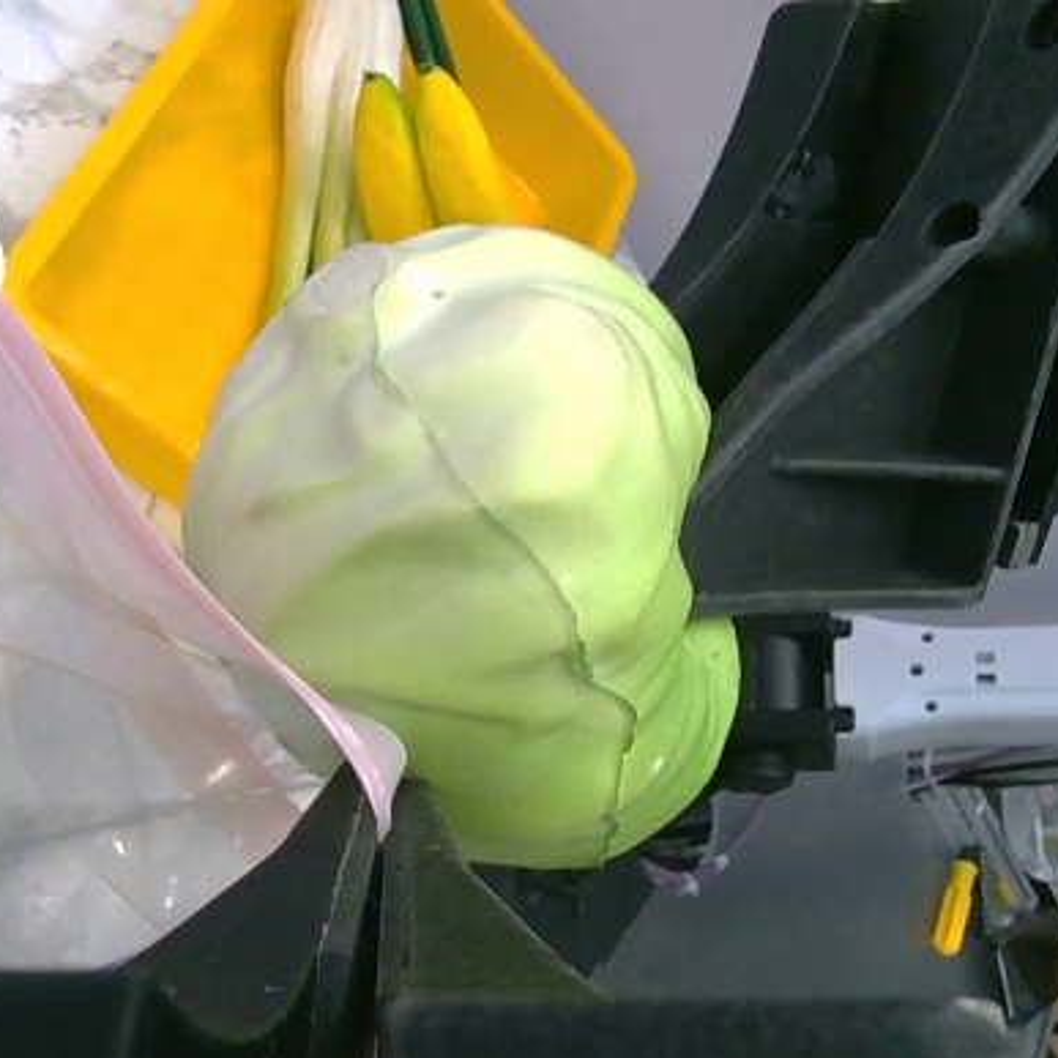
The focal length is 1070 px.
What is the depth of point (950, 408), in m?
0.184
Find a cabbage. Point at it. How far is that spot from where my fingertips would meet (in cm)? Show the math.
Where the fingertips would meet: pixel (379, 804), depth ≈ 14.9 cm
Cabbage: pixel (452, 457), depth ≈ 12.7 cm
Ahead = object depth - fingertip depth = 12.7 - 14.9 = -2.2 cm
Right of the fingertips ≈ 1.0 cm
Down from the fingertips ≈ -4.4 cm
Straight-line distance = sqrt(ahead^2 + right^2 + down^2) = sqrt((-2.2)^2 + 1.0^2 + (-4.4)^2) = 5.0 cm
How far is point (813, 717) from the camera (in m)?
0.496
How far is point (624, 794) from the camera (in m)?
0.152
